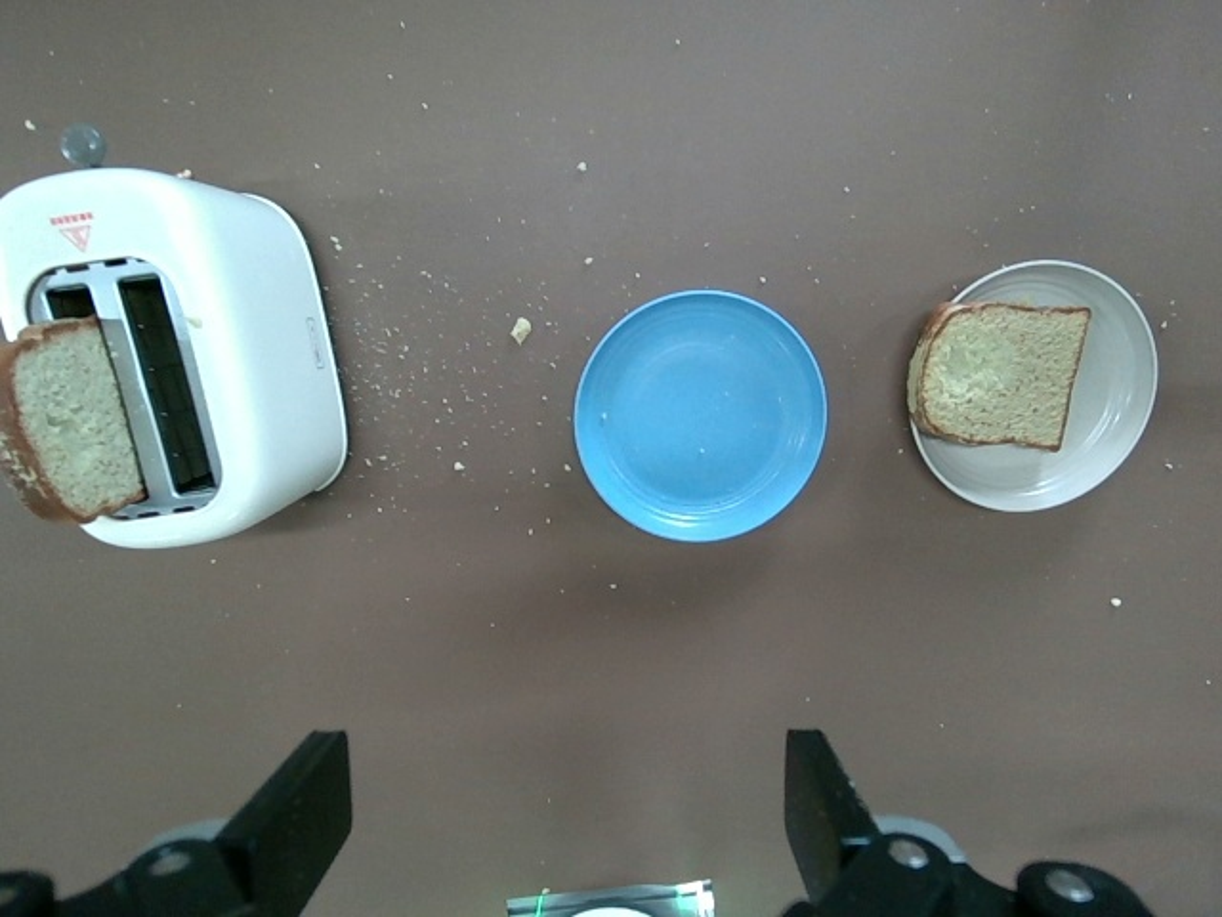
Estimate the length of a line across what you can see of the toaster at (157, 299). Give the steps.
True size ≈ 21.6 cm
Endpoints: (129, 168), (211, 539)
Apparent size = √((211 − 129)² + (539 − 168)²) = 380 px
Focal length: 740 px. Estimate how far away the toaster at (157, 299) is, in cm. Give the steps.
Depth = focal length × true size / apparent size = 740 × 21.6 / 380 = 42.1 cm
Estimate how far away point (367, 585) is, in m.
0.63
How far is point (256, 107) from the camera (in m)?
0.55
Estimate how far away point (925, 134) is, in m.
0.56
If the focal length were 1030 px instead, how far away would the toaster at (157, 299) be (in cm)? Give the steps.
Depth = focal length × true size / apparent size = 1030 × 21.6 / 380 = 58.5 cm
